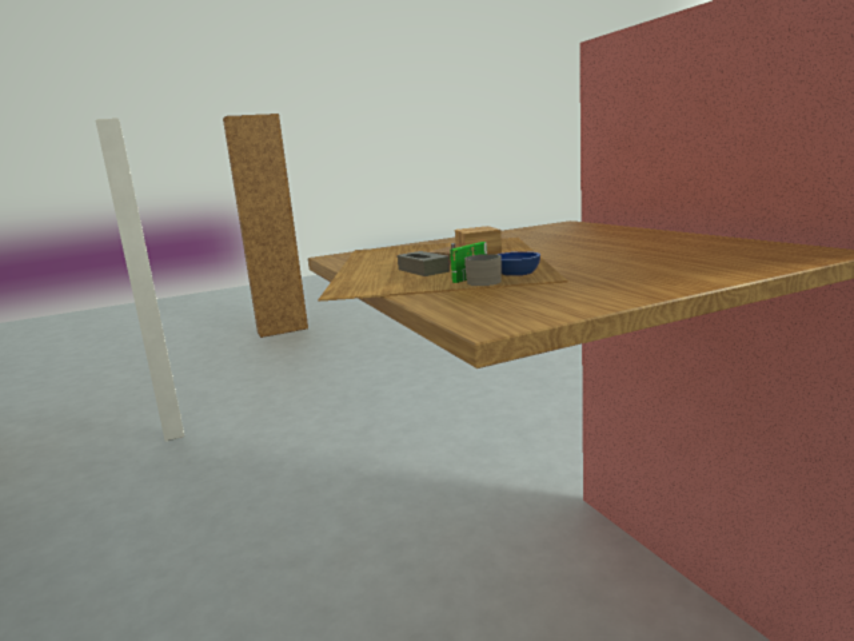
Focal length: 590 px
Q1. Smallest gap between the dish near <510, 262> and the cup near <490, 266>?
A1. 13 millimeters

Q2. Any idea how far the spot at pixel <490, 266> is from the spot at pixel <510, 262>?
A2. 53 millimeters

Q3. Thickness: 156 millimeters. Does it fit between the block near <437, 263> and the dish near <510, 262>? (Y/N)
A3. N

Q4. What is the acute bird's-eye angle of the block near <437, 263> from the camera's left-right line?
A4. 59°

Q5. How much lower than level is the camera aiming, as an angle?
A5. 16°

